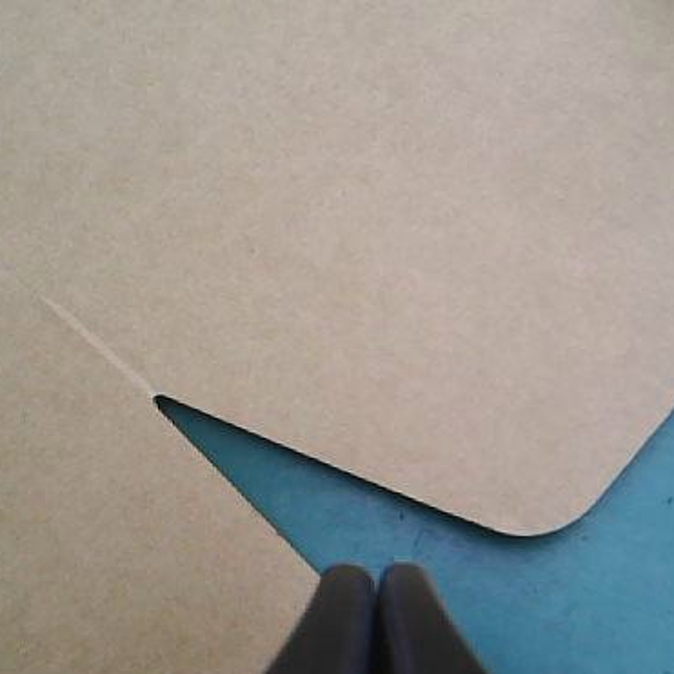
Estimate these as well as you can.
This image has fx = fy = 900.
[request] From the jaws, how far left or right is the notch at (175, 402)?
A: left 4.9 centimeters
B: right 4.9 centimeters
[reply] A
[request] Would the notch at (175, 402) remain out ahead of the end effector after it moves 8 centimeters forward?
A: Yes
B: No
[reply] A
